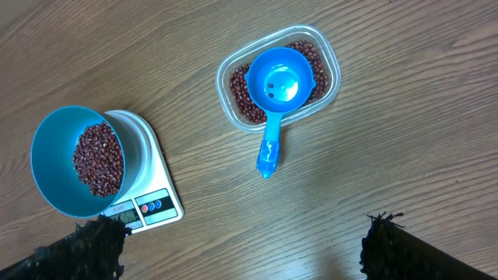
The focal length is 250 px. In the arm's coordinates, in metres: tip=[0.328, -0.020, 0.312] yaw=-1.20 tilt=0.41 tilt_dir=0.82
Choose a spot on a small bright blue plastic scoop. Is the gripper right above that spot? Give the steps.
Small bright blue plastic scoop: pixel (278, 76)
Spot straight below the gripper: (283, 148)
Error right in the image ≈ -0.007 m
Error up in the image ≈ 0.109 m
Image right, in the arm's axes = (cos(yaw), sin(yaw)) = (cos(-1.20), sin(-1.20)) = (0.362, -0.932)
Image up, in the arm's axes = (-sin(yaw), cos(yaw)) = (0.932, 0.362)
Move = error right × image right + error up × image up = -0.007 × (0.362, -0.932) + 0.109 × (0.932, 0.362) = (0.099, 0.046) m
Target = tip + move = (0.328, -0.020) + (0.099, 0.046) = (0.427, 0.026) m
Length of the move = √(0.099² + 0.046²) = 0.109 m
Lined up (within 0.02 m)? 0.109 ≥ 0.02, so no
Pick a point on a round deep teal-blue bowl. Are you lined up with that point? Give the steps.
Round deep teal-blue bowl: pixel (66, 194)
Spot straight below the gripper: (283, 148)
Error right in the image ≈ -0.344 m
Error up in the image ≈ -0.077 m
Image right, in the arm's axes = (cos(yaw), sin(yaw)) = (cos(-1.20), sin(-1.20)) = (0.362, -0.932)
Image up, in the arm's axes = (-sin(yaw), cos(yaw)) = (0.932, 0.362)
Move = error right × image right + error up × image up = -0.344 × (0.362, -0.932) + (-0.077) × (0.932, 0.362) = (-0.196, 0.293) m
Target = tip + move = (0.328, -0.020) + (-0.196, 0.293) = (0.132, 0.273) m
Length of the move = √((-0.196)² + 0.293²) = 0.353 m
Lined up (within 0.02 m)? 0.353 ≥ 0.02, so no
